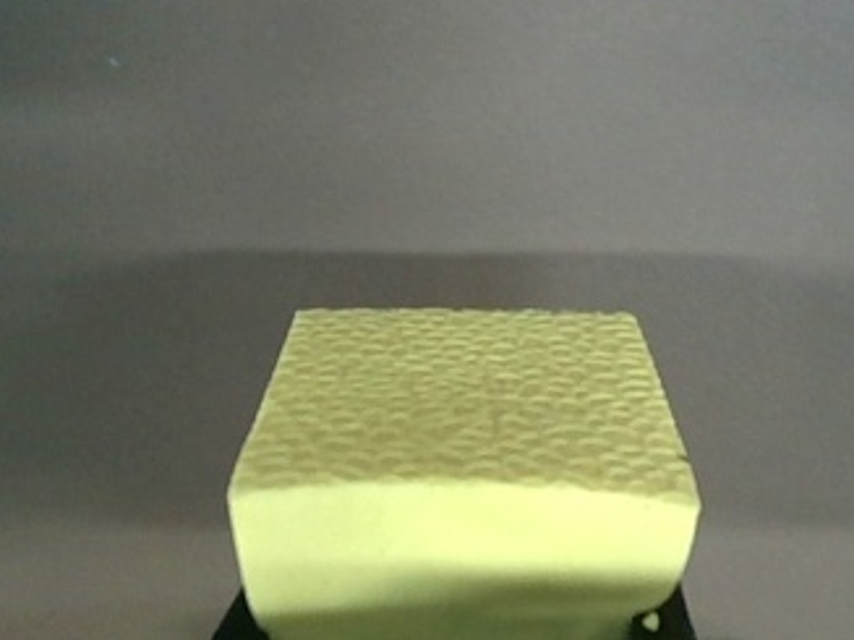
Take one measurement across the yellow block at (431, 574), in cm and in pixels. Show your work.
Actual size ~ 5.3 cm
Edge pixels: (241, 574), (680, 574)
Apparent size = 680 - 241 = 439 px
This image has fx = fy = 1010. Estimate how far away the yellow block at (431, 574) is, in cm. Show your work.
Depth = focal length * actual size / apparent size = 1010 * 5.3 / 439 = 12.2 cm
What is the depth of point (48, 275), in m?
0.233
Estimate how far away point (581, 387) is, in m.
0.143
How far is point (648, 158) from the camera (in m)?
0.225
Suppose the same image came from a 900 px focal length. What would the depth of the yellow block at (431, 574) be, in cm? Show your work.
Depth = focal length * actual size / apparent size = 900 * 5.3 / 439 = 10.9 cm
